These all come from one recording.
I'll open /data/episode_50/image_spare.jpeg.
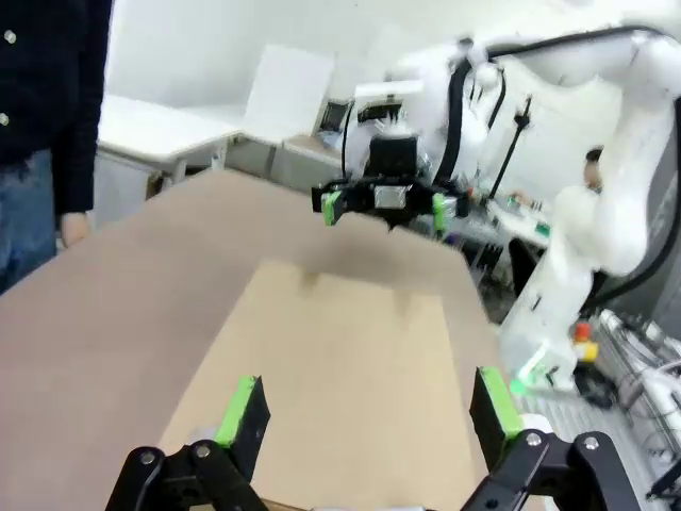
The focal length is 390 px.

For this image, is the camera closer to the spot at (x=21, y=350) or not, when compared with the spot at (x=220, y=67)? yes
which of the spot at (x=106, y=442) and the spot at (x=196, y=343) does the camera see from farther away the spot at (x=196, y=343)
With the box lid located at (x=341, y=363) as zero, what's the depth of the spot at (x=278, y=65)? 1.551m
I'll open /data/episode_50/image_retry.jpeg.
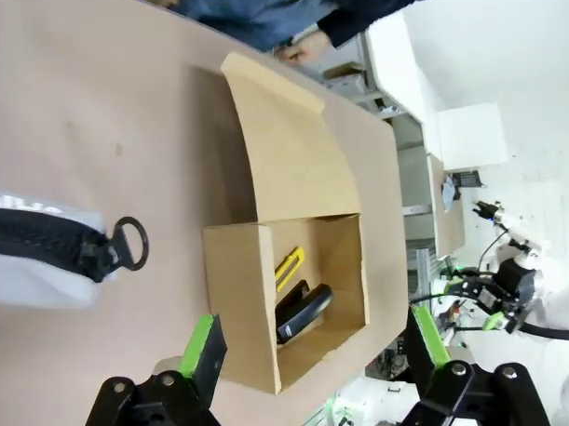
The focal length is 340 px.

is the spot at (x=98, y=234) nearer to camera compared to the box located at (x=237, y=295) yes
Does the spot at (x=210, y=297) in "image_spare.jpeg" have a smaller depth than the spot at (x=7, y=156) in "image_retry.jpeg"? no
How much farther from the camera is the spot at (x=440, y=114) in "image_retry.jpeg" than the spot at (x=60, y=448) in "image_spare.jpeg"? 1.747m
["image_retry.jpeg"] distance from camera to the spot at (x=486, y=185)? 2.812m
